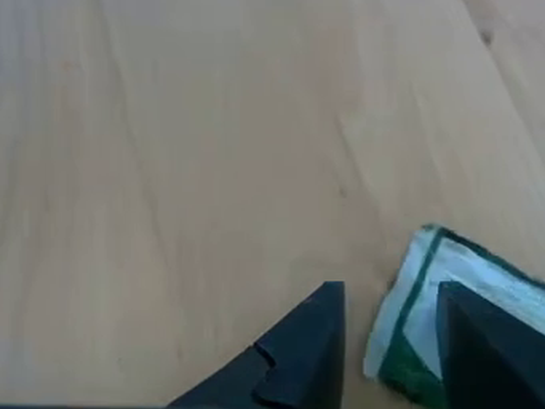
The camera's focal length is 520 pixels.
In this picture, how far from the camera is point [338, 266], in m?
Approximately 0.111 m.
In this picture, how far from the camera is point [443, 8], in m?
Approximately 0.138 m.
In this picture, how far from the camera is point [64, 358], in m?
Approximately 0.102 m.
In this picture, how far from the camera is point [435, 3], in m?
Approximately 0.138 m.
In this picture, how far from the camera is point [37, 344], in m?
Approximately 0.103 m.
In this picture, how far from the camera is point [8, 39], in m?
Approximately 0.127 m.
